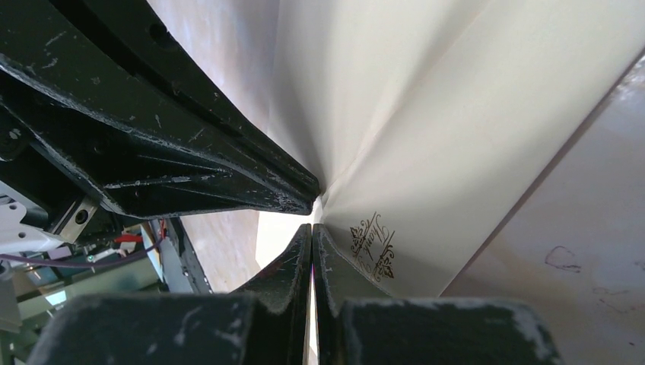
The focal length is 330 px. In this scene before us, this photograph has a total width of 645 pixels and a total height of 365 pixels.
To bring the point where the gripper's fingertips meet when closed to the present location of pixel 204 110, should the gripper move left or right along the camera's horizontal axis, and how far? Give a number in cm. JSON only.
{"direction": "left", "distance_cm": 3.6}

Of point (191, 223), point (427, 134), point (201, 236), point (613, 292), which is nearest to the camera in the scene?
point (613, 292)

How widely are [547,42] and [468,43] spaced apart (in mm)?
16

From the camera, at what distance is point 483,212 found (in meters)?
0.084

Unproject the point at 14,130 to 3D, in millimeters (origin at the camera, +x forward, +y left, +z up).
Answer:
(93, 88, 15)

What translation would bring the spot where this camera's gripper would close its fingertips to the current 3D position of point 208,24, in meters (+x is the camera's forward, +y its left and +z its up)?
(0.047, 0.065, 0.116)

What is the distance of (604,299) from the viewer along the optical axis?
0.067 m

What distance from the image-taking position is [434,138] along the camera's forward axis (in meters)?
0.089

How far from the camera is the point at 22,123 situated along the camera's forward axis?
92 mm

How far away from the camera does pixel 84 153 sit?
111mm

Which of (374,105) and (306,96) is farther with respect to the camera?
(306,96)

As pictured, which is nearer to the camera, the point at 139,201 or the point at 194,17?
the point at 139,201

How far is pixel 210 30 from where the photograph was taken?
0.195m

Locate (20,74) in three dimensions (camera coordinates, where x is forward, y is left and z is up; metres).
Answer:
(0.077, 0.071, 0.026)

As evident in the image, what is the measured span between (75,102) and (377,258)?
10.5cm

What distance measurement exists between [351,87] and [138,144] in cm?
8.0

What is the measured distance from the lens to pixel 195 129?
0.349 feet

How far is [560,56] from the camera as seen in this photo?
0.202 feet

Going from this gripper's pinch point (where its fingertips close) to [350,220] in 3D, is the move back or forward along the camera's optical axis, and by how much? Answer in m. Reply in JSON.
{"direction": "back", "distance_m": 0.019}

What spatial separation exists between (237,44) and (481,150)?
139 mm

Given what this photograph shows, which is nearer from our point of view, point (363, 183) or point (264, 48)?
point (363, 183)

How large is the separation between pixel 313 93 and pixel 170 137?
0.055m

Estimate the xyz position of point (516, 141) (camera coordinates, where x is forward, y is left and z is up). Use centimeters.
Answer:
(7.2, -4.3, 1.0)

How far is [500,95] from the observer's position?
7.2cm

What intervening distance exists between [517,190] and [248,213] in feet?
0.603

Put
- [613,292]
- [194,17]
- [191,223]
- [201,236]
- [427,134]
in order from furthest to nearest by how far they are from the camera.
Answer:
[191,223], [201,236], [194,17], [427,134], [613,292]

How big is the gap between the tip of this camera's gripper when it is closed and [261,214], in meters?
0.067
